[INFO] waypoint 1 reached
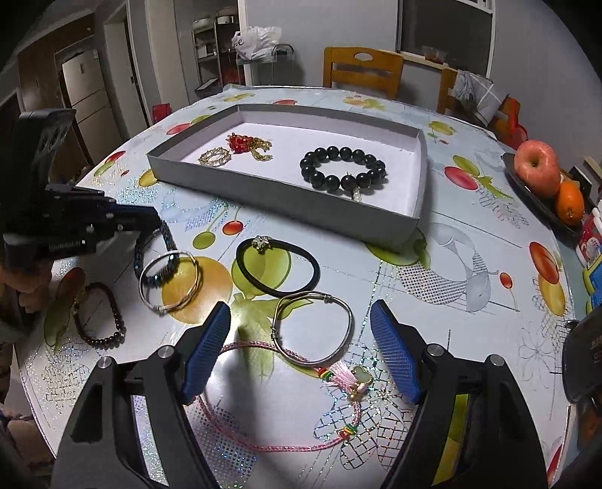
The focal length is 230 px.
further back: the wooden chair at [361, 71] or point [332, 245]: the wooden chair at [361, 71]
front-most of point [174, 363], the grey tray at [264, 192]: point [174, 363]
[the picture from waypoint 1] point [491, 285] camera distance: 14 cm
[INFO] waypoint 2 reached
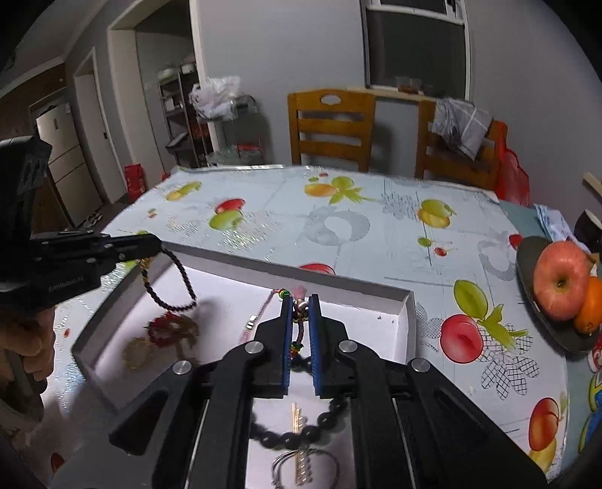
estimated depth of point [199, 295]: 24 cm
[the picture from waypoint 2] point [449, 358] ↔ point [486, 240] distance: 21 cm
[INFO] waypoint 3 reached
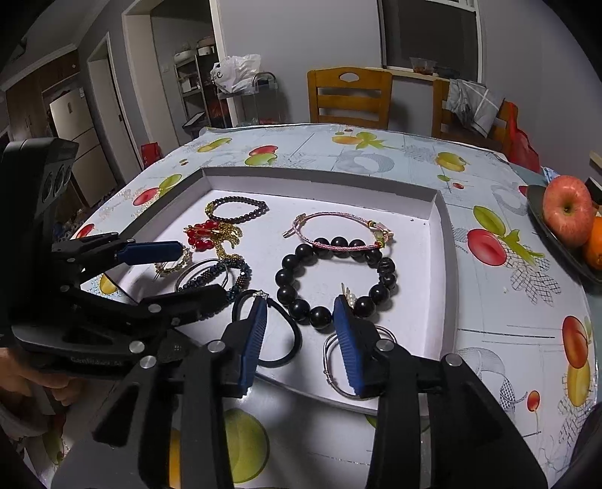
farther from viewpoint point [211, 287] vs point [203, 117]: point [203, 117]
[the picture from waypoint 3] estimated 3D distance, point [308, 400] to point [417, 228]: 18 cm
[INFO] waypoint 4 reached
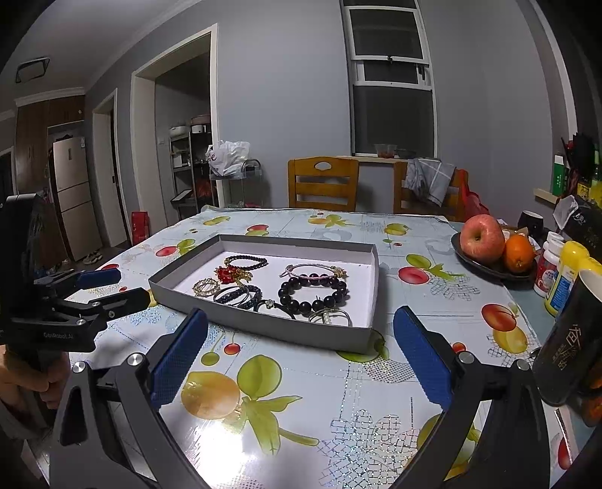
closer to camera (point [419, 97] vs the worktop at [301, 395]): the worktop at [301, 395]
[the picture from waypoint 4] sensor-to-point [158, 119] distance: 197 cm
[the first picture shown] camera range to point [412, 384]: 6 cm
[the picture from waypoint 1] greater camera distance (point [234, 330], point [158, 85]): point [158, 85]
